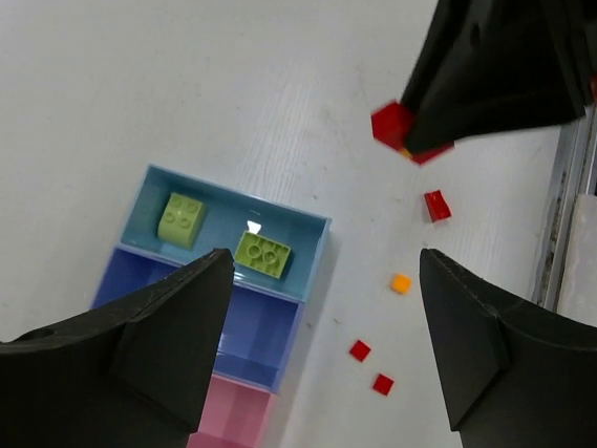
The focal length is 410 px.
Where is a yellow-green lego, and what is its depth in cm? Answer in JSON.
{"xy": [183, 217], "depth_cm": 39.2}
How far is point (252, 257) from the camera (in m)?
0.389
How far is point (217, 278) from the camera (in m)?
0.133
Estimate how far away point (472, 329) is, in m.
0.089
